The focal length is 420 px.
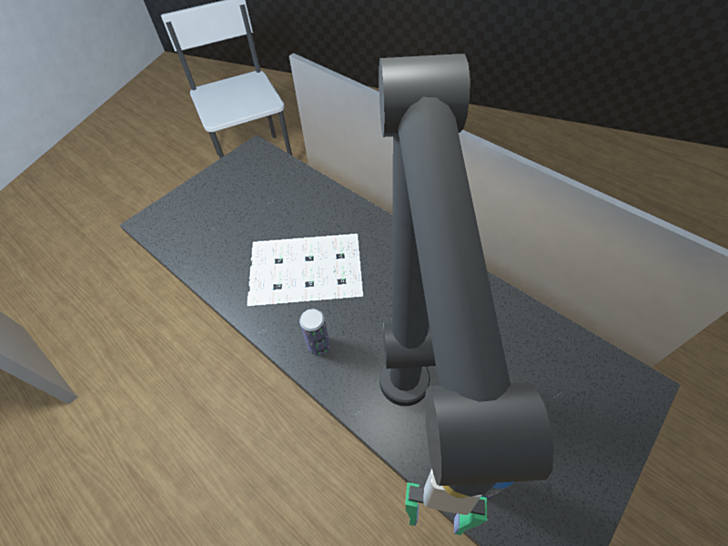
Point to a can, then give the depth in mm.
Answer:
(315, 331), 890 mm

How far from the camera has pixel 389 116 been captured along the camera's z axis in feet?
1.51

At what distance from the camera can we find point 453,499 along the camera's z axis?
47.0 cm

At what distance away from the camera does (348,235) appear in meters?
1.20

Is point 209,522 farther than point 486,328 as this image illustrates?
Yes

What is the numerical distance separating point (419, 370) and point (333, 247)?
1.567 feet

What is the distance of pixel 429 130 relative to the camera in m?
0.44

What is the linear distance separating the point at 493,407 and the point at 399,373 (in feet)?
1.60

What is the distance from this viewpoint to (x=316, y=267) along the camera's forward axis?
113.9 cm

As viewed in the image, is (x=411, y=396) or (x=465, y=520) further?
(x=411, y=396)

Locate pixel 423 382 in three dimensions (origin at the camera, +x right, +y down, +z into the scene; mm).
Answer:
(129, 238, 911)

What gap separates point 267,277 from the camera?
1.13m

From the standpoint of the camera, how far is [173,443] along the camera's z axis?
5.653 feet

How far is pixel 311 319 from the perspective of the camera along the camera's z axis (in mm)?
896

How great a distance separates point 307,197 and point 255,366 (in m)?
0.95

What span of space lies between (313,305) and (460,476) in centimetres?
75.9

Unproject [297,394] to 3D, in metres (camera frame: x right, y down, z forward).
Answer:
(-0.290, 0.527, 1.825)
